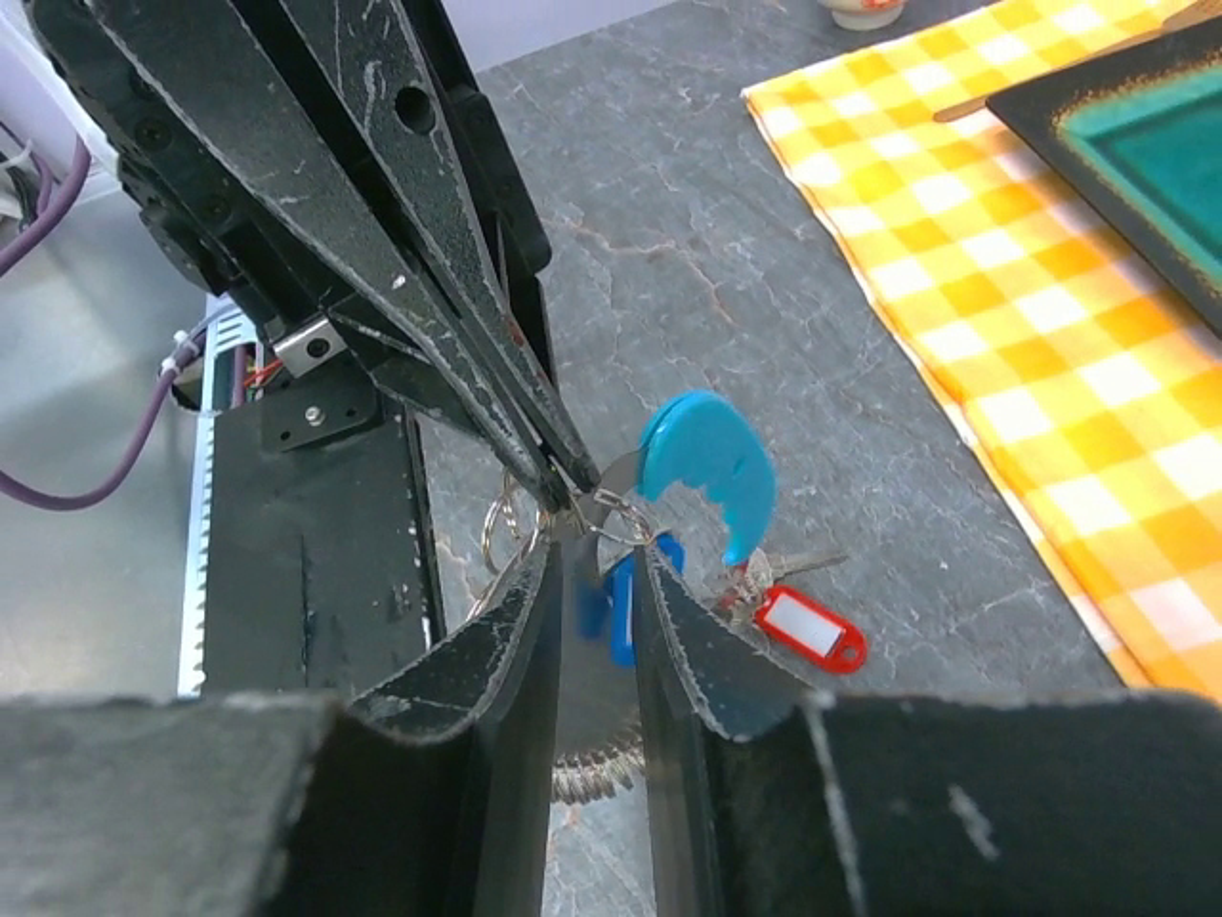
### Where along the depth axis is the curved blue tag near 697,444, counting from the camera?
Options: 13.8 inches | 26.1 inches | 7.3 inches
7.3 inches

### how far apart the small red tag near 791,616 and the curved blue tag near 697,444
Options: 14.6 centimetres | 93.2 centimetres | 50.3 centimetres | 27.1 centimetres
14.6 centimetres

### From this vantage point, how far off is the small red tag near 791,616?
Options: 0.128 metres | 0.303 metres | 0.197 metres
0.303 metres

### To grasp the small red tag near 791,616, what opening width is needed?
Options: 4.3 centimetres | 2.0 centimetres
2.0 centimetres

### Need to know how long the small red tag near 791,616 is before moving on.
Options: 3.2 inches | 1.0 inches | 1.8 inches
1.8 inches

